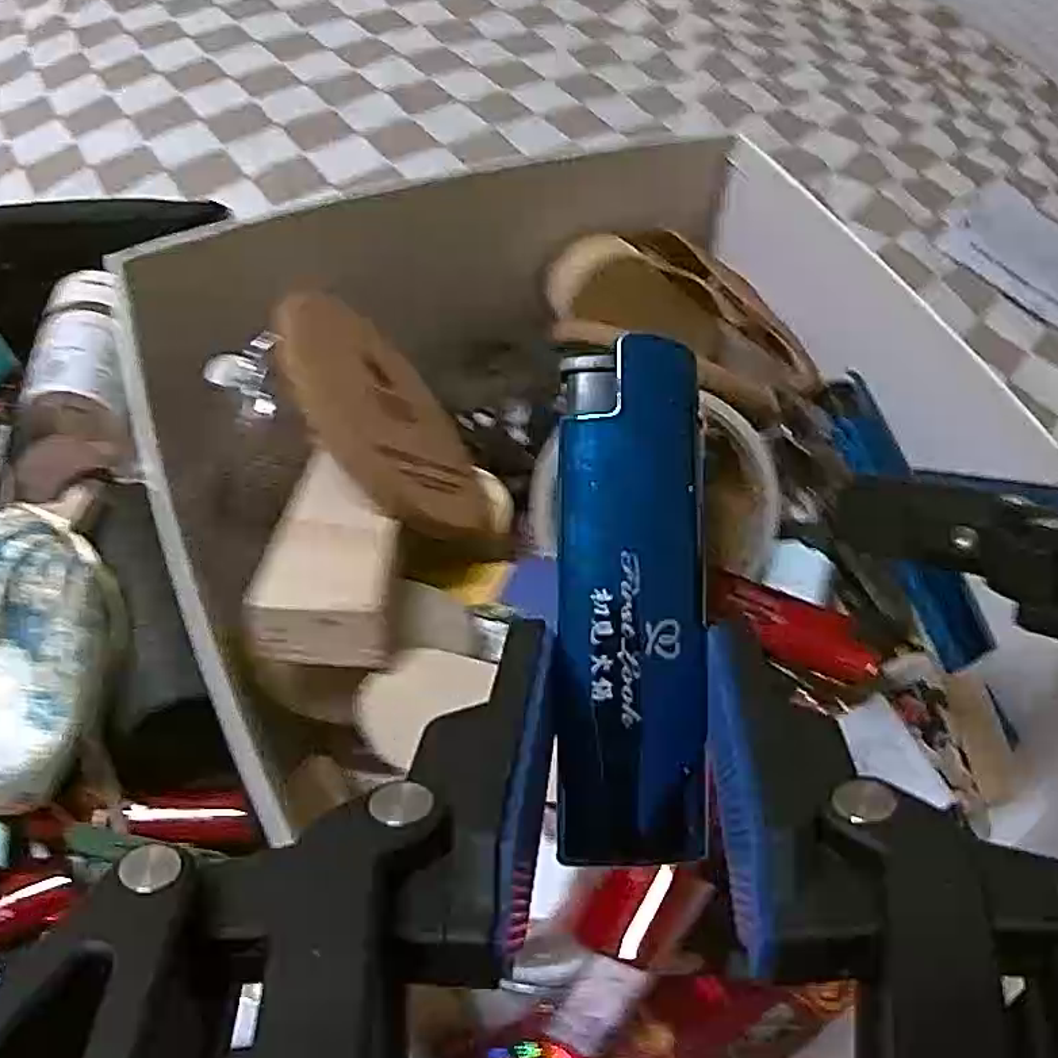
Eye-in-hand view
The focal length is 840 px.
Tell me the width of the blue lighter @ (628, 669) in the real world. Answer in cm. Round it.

about 2 cm

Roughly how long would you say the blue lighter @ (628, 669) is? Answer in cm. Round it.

about 8 cm

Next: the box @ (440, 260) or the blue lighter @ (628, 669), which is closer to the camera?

the blue lighter

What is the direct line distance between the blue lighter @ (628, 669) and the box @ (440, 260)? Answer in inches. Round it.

about 9 in

